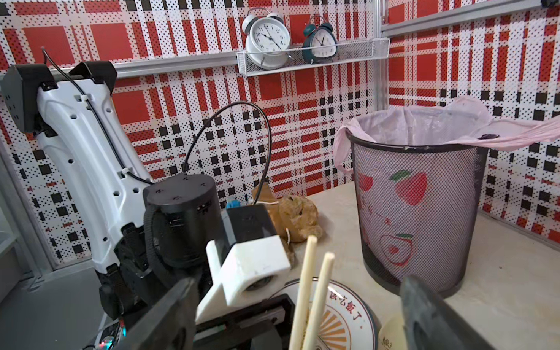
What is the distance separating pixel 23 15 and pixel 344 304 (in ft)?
2.649

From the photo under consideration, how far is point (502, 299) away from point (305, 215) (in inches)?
14.92

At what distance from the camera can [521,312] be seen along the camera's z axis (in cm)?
39.9

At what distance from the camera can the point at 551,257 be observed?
0.477 meters

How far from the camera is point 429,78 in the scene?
70.9 centimetres

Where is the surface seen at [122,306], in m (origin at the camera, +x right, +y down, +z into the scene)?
(-0.231, 0.178, 0.408)

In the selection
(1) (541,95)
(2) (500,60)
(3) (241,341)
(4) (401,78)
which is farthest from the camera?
(4) (401,78)

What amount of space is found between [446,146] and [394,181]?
0.280ft

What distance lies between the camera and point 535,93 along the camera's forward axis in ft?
1.618

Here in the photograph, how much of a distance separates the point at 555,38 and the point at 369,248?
51.8cm

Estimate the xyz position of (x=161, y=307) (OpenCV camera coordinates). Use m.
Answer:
(-0.036, 0.037, 0.083)

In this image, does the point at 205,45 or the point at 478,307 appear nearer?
the point at 478,307

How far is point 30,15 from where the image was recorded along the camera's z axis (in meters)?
0.527

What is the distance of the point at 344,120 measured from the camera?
865 mm

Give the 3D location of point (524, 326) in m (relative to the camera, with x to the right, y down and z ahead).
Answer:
(0.371, 0.214, 0.380)

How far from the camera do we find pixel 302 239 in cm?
60.6

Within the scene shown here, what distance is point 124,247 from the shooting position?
319 mm

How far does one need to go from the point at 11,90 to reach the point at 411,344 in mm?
457

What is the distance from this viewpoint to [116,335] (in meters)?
0.467

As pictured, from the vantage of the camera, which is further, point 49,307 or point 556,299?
point 49,307

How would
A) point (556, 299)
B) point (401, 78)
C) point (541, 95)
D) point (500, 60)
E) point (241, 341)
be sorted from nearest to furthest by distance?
point (241, 341)
point (556, 299)
point (541, 95)
point (500, 60)
point (401, 78)

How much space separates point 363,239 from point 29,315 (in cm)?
66.8

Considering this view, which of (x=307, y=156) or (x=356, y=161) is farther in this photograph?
(x=307, y=156)
